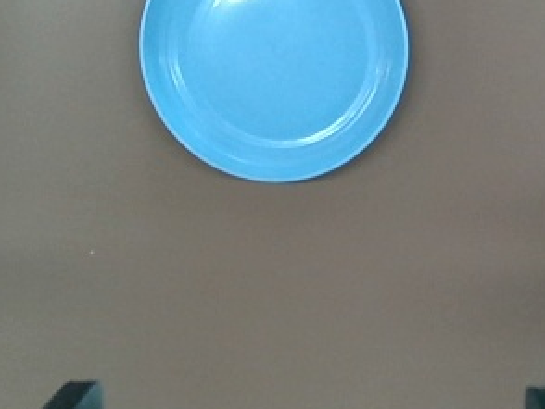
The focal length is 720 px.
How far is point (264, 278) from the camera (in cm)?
58.1
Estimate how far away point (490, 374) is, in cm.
59.5
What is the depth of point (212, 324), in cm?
58.6
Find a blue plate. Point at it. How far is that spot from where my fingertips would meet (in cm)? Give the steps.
Where the fingertips would meet: pixel (320, 404), depth ≈ 16.4 cm
Blue plate: pixel (275, 34), depth ≈ 55.0 cm
Forward = object depth − fingertip depth = 55.0 − 16.4 = 38.6 cm
Right of the fingertips ≈ -6.0 cm
Down from the fingertips ≈ -14.4 cm
Straight-line distance = √(forward² + right² + down²) = √(38.6² + (-6.0)² + (-14.4)²) = 41.6 cm
